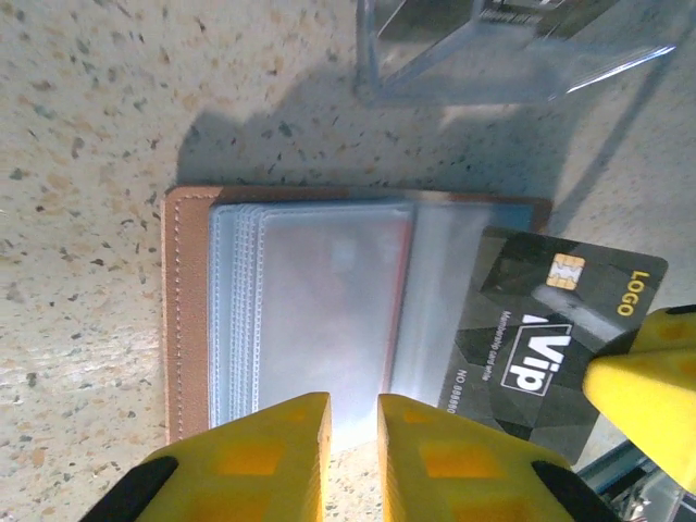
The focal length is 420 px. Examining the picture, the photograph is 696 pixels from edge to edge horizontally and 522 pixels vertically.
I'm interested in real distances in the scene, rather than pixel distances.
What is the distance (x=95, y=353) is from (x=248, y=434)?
0.235 feet

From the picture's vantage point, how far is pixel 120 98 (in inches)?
4.02

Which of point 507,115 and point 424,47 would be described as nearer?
point 424,47

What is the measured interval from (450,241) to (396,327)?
0.128 ft

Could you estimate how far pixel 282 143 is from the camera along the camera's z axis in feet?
0.418

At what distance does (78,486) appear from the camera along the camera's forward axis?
127mm

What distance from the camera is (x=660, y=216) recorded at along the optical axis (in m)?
0.286

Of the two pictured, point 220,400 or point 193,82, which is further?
point 220,400

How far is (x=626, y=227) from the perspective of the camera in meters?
0.265

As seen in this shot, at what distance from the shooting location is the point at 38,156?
9.7 centimetres

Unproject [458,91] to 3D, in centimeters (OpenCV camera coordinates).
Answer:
(4.1, -6.3, 15.7)

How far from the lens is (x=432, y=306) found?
169mm

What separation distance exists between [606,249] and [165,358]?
0.457 feet

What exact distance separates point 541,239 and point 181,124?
11.3 centimetres

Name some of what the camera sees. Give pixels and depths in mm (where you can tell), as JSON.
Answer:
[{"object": "card holder", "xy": [185, 315], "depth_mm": 122}, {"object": "black card", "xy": [544, 337], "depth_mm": 143}, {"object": "clear box", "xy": [511, 44]}]

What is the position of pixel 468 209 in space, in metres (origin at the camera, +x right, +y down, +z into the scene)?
(0.046, -0.020, 0.163)

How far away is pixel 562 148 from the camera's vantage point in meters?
0.203

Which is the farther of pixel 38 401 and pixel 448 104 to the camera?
pixel 448 104
